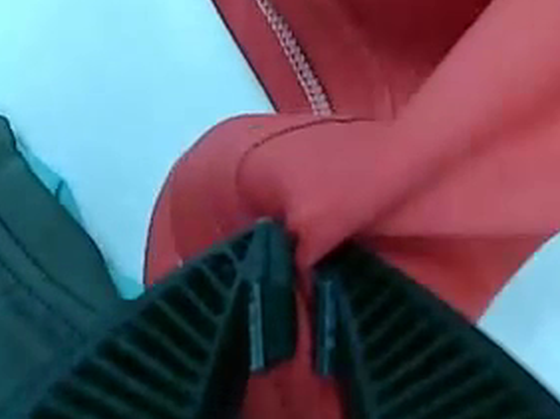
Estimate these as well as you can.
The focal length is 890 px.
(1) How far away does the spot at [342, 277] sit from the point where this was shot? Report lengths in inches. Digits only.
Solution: 4.9
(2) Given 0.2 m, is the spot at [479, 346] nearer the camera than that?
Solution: yep
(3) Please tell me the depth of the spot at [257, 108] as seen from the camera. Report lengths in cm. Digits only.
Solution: 24.8
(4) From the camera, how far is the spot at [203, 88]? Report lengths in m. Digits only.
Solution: 0.255
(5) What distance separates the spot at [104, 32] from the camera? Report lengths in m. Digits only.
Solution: 0.268
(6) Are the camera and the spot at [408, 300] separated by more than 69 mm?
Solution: yep
